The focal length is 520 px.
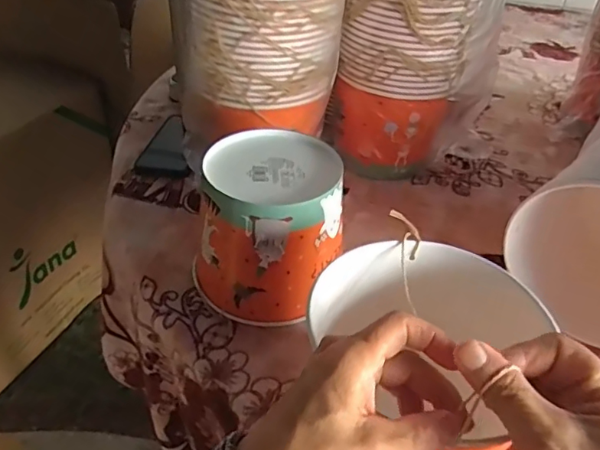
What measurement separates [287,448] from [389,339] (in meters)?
0.07

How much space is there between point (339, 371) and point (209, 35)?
41.4 centimetres

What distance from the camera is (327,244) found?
0.49 m

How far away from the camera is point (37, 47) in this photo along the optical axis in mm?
1586

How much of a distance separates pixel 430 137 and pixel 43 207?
95.3cm

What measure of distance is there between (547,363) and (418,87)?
0.42 meters

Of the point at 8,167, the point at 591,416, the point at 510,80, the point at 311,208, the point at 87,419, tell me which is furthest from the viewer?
the point at 87,419

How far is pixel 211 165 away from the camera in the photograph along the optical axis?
48.0 cm

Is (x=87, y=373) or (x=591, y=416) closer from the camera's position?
(x=591, y=416)

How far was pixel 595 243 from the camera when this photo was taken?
0.60 meters

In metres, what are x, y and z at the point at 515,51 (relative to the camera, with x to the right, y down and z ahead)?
(0.439, -0.354, 1.100)

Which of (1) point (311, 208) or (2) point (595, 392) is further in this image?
(1) point (311, 208)

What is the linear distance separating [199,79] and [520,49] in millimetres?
789

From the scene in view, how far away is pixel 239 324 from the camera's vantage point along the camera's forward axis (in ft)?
1.67

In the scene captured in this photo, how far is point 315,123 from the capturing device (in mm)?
648

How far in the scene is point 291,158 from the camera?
507mm

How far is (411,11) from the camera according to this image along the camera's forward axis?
557mm

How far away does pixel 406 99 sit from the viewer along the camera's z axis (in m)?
0.63

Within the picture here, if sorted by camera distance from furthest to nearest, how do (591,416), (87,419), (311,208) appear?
1. (87,419)
2. (311,208)
3. (591,416)

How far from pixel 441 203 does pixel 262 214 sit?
31.7 centimetres

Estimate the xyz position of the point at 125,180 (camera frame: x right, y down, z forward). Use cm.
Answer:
(-23.1, -5.8, 68.2)

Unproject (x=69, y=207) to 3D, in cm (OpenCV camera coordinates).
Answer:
(-58.7, -4.4, 129.7)

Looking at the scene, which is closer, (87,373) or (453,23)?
(453,23)
